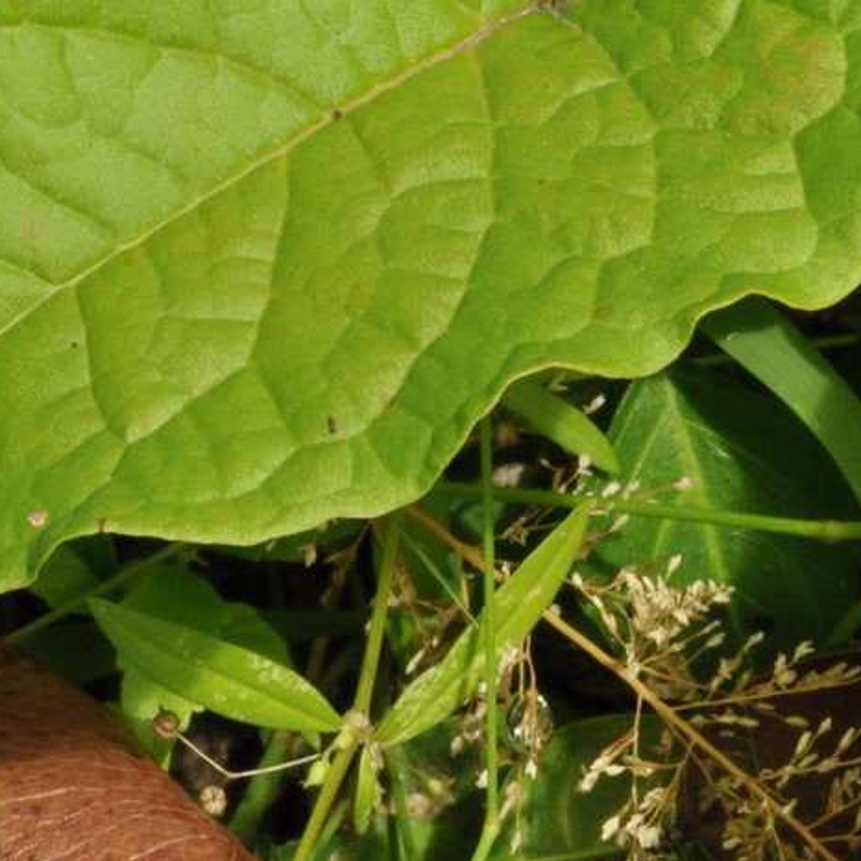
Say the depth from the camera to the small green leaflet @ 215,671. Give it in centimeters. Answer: Along the camera's viewing axis, the small green leaflet @ 215,671 is 21.8 centimeters out.
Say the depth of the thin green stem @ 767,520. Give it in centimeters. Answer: Along the camera's viewing axis, the thin green stem @ 767,520 is 22.6 centimeters out.
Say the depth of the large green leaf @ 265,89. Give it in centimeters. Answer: Along the camera's viewing axis, the large green leaf @ 265,89 is 20.5 centimeters out.
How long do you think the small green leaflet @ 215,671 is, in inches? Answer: Judging from the image, the small green leaflet @ 215,671 is about 0.9 inches long.
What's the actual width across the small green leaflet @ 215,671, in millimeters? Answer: The real width of the small green leaflet @ 215,671 is roughly 6 millimeters.
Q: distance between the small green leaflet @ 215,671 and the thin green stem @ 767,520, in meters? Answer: distance from the small green leaflet @ 215,671 to the thin green stem @ 767,520 is roughly 0.049 meters
